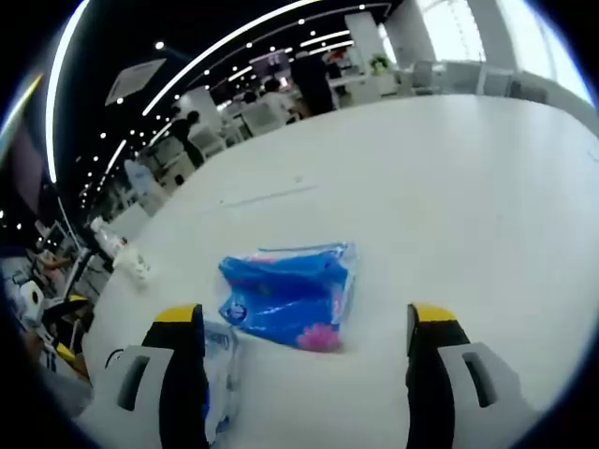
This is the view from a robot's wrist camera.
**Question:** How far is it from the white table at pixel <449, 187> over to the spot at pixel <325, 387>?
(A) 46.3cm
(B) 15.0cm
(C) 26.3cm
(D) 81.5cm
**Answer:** C

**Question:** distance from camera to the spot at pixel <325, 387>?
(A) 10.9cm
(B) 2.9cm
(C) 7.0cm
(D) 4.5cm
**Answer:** A

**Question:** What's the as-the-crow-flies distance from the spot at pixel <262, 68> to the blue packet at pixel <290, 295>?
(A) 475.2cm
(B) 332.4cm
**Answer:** B

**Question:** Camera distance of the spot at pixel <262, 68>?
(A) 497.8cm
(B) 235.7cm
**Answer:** B

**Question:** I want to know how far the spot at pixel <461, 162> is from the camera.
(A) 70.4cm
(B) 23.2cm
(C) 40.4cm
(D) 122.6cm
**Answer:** B

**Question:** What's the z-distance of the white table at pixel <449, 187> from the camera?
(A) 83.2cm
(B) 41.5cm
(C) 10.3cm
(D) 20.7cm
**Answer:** D

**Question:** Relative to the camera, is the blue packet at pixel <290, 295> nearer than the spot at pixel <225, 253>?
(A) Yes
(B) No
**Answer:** A

